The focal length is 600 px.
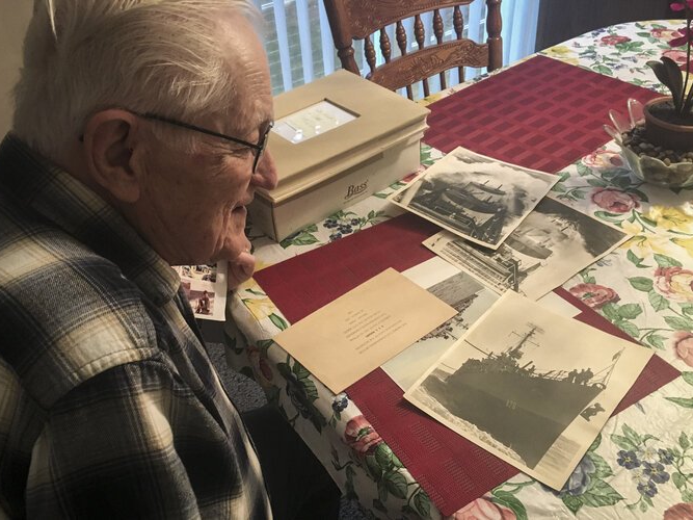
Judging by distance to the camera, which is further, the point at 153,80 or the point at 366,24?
the point at 366,24

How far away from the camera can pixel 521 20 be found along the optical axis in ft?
8.89

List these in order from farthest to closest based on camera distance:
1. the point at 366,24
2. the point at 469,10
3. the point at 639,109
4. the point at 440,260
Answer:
the point at 469,10 → the point at 366,24 → the point at 639,109 → the point at 440,260

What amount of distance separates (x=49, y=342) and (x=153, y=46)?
0.28 metres

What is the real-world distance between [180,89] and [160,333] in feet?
0.78

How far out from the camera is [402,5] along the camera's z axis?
1519 millimetres

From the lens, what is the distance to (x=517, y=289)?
887 mm

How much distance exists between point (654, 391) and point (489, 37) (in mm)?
1190

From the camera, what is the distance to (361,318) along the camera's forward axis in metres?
0.86

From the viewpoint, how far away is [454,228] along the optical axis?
3.29 ft

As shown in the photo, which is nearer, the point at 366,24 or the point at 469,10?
the point at 366,24

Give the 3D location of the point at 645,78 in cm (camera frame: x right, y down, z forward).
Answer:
(68, -41, 137)

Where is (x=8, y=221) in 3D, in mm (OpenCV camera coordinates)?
(-332, -38, 593)

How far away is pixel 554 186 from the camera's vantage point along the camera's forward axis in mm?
1087

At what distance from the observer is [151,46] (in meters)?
0.55

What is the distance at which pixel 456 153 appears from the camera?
3.87 ft

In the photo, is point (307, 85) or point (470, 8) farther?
point (470, 8)

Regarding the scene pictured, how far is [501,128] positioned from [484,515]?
85cm

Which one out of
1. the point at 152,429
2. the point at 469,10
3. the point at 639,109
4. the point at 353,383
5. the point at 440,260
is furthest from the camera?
the point at 469,10

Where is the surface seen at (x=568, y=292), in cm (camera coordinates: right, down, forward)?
(32, 5, 88)

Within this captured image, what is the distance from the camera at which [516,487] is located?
0.64 m

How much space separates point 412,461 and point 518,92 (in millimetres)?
987

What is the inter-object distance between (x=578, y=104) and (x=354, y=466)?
96 cm
